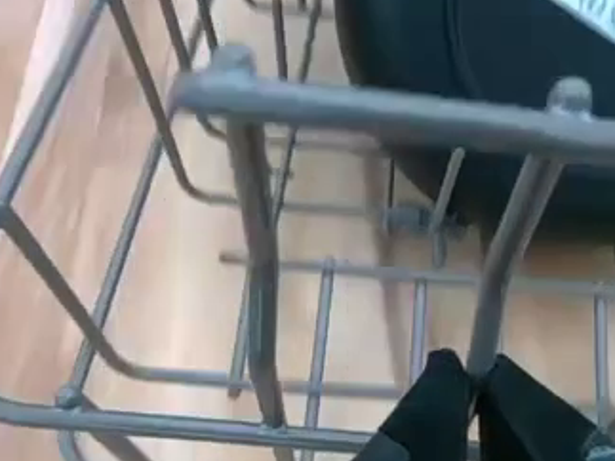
Input: Find the depth of the spot at <368, 248>.
Output: Close to 27.6 centimeters.
Input: What's the range from the camera to the spot at <33, 221>?
Output: Around 29.9 centimeters.
Input: For this photo, is the spot at <488, 290> or the spot at <313, 180> closer to the camera?
Output: It's the spot at <488, 290>.
